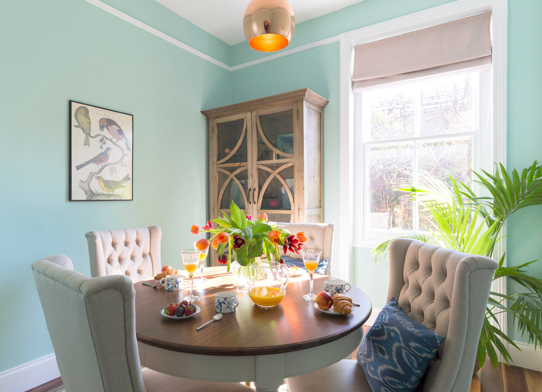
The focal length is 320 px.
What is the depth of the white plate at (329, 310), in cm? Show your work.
Edge pixels: (314, 307), (340, 312)
Real size ≈ 9.7 cm
Apparent size = √((340 - 314)² + (312 - 307)²) = 26 px
Distance = focal length × real size / apparent size = 320 × 9.7 / 26 = 119.4 cm
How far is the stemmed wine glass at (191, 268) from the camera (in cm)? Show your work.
Edge pixels: (190, 249), (198, 300)
Real size ≈ 22.9 cm
Apparent size = √((198 - 190)² + (300 - 249)²) = 52 px
Distance = focal length × real size / apparent size = 320 × 22.9 / 52 = 140.9 cm
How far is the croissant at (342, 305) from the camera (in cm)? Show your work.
Edge pixels: (343, 293), (343, 314)
Real size ≈ 7.7 cm
Apparent size = 314 - 293 = 21 px
Distance = focal length × real size / apparent size = 320 × 7.7 / 21 = 117.3 cm
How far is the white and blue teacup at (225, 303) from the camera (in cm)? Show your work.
Edge pixels: (214, 302), (238, 302)
Real size ≈ 9.0 cm
Apparent size = 238 - 214 = 24 px
Distance = focal length × real size / apparent size = 320 × 9.0 / 24 = 120.0 cm
